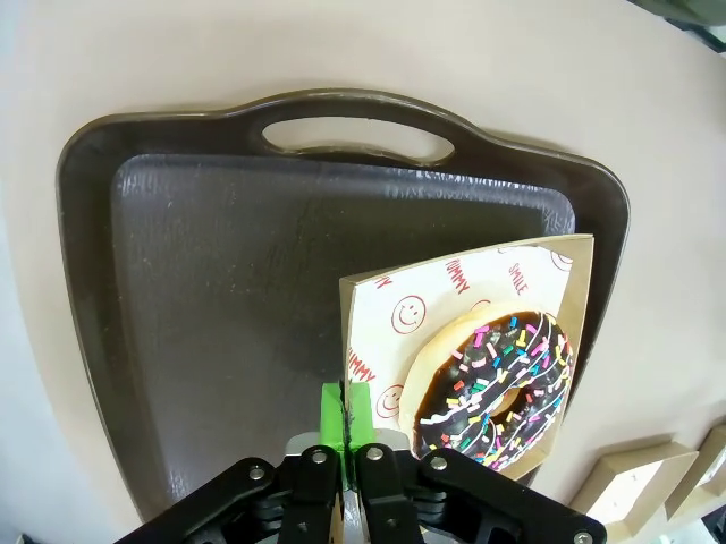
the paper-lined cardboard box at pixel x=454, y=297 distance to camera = 16 cm.
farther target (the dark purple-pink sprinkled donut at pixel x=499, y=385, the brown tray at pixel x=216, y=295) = The brown tray.
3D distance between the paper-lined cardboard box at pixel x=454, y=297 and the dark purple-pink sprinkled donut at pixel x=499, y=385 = 4 cm.
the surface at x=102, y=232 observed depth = 19 cm.
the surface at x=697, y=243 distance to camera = 23 cm.
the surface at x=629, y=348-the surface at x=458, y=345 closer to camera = The surface at x=458, y=345.
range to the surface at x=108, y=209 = 19 cm.
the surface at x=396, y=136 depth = 19 cm.
